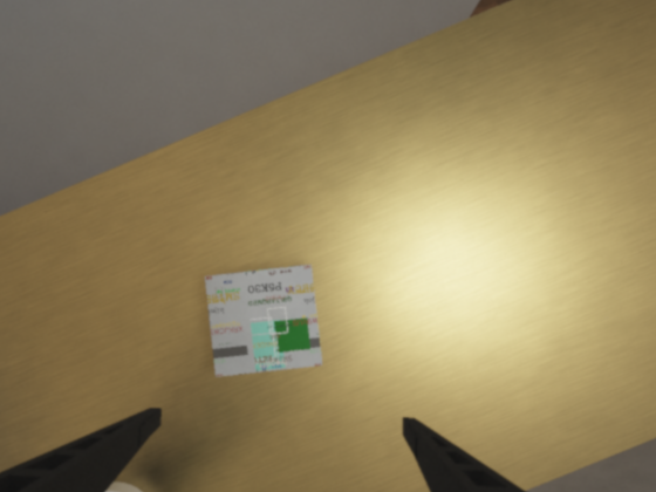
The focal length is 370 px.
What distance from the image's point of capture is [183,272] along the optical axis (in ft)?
1.361

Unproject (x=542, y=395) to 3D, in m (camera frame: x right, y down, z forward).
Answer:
(0.241, 0.169, 0.422)

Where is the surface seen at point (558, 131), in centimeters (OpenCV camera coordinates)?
(26.0, -12.9, 43.7)

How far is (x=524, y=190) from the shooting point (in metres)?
0.433

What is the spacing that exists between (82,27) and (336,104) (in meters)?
0.448

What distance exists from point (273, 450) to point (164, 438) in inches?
4.95

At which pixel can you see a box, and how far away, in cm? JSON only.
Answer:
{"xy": [264, 320], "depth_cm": 38.2}

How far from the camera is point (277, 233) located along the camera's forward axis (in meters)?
0.421

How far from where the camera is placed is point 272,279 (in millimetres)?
384

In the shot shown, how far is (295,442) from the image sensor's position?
410 millimetres

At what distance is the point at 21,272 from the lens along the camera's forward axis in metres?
0.408

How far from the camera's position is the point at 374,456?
412 millimetres

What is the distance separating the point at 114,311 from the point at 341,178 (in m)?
0.303

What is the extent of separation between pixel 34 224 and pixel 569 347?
0.629 m

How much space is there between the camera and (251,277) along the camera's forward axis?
1.258 feet
